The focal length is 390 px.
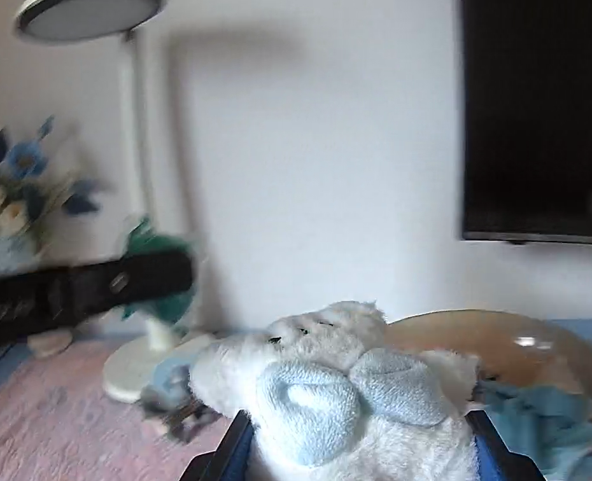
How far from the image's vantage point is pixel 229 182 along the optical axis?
488 millimetres

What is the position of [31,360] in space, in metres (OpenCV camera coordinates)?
(-0.433, 0.161, 0.505)

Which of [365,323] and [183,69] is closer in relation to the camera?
[365,323]

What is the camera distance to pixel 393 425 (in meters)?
0.09

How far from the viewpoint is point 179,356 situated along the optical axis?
455 mm

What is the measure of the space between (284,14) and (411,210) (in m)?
0.28

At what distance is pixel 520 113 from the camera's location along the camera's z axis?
30.6 cm

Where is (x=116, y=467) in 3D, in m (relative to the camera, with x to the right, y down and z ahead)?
(-0.185, 0.206, 0.307)

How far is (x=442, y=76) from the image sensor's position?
0.40 m

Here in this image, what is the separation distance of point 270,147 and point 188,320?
278mm

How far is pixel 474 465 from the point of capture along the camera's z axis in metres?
0.08

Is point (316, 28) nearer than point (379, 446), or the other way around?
point (379, 446)

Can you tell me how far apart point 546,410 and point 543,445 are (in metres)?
0.03

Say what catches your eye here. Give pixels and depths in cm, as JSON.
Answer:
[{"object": "green pouch", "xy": [162, 242], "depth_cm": 14.2}, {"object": "white plush toy", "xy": [354, 439], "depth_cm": 8.6}]

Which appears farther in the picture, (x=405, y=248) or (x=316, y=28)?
(x=405, y=248)

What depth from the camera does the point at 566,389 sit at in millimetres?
259

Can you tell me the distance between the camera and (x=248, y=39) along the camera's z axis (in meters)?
0.43

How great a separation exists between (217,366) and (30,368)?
1.809 feet
